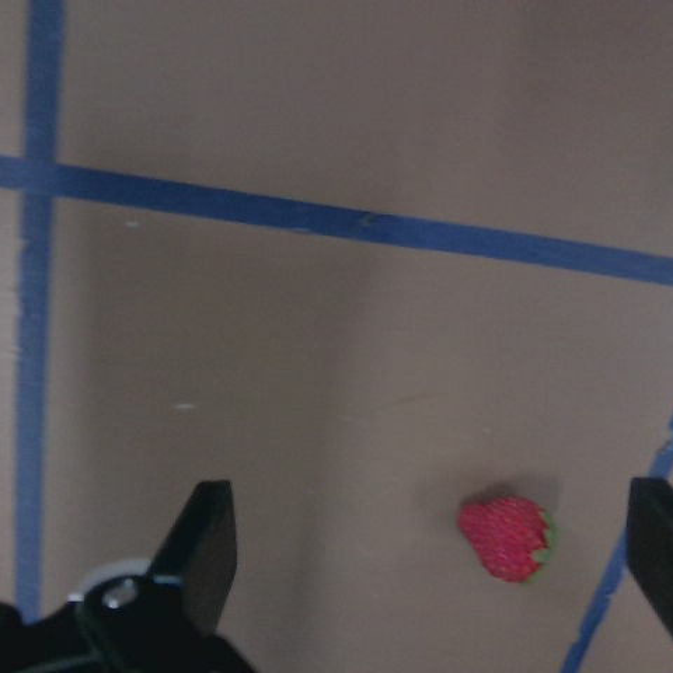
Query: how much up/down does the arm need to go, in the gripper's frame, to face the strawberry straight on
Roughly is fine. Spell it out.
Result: Down sixty millimetres.
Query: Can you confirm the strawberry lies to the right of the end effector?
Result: Yes.
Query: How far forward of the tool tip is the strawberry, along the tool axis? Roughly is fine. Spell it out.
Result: Ninety-three millimetres.
